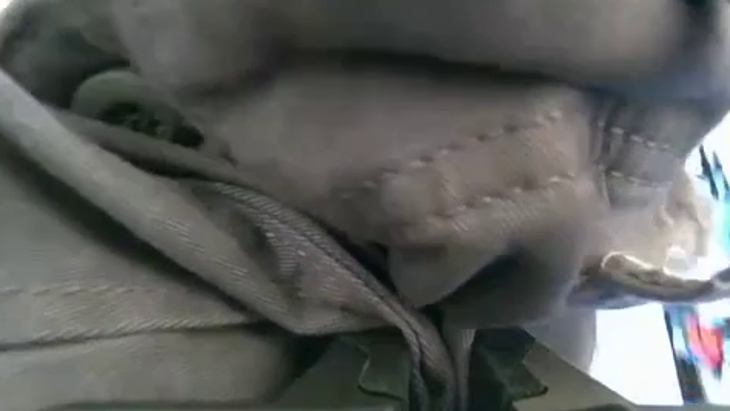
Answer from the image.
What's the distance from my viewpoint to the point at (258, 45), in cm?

About 7.1 cm

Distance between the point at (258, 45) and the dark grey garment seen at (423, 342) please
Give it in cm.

About 5.0 cm

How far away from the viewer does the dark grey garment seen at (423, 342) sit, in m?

About 0.077 m

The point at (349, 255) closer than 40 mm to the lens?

No

